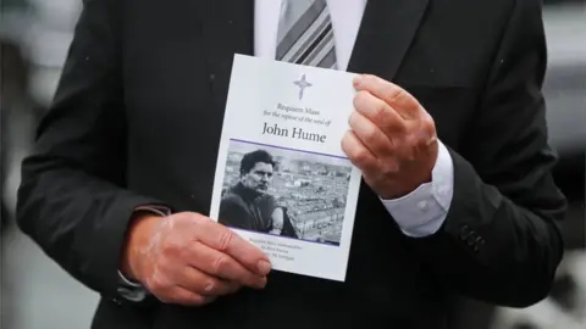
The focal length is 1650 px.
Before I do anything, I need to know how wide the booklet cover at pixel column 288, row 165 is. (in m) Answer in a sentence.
The booklet cover at pixel column 288, row 165 is roughly 0.13m across.
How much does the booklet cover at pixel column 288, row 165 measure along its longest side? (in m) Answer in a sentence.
A ruler laid along the booklet cover at pixel column 288, row 165 would read about 0.21m.
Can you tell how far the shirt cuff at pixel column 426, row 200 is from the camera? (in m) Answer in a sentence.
Relative to the camera, the shirt cuff at pixel column 426, row 200 sits at a depth of 1.58m.
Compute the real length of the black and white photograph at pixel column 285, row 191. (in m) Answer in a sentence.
In real life, the black and white photograph at pixel column 285, row 191 is about 0.12m long.
